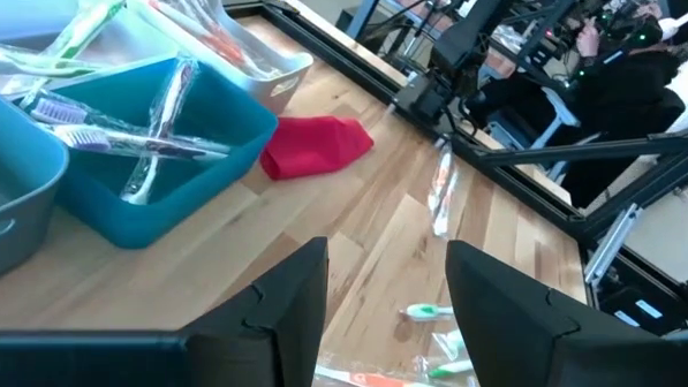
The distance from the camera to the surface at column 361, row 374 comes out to 12 in.
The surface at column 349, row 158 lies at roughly 20 in from the camera.
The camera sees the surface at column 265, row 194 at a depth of 16 in.
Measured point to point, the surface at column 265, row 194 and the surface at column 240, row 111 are 4 in apart.
